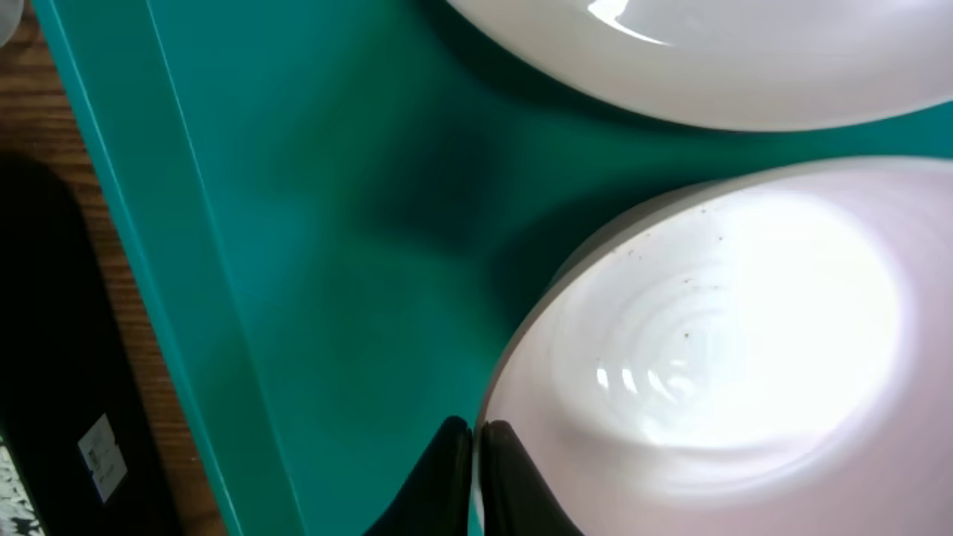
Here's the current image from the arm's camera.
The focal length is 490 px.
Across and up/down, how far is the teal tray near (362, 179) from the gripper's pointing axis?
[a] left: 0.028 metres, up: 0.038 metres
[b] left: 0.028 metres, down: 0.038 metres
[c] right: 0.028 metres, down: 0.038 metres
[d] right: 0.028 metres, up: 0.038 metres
a
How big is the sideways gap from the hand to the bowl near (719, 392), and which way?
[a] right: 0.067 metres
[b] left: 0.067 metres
a
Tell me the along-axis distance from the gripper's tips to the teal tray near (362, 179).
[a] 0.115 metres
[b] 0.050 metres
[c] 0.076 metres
b
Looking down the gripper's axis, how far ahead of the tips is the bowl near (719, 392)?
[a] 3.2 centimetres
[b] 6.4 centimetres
a
